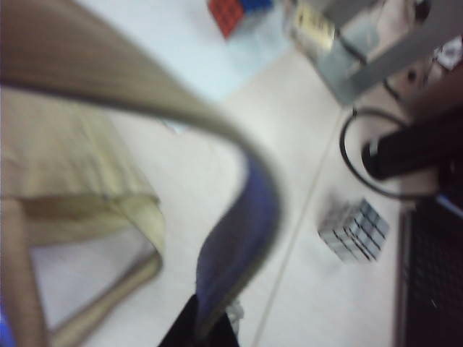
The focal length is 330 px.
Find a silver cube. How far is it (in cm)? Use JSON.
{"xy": [354, 231], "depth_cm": 42.7}
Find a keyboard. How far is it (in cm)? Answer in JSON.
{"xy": [434, 283], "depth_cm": 53.4}
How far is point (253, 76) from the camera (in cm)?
48.5
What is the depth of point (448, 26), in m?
0.45
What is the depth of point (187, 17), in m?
0.45
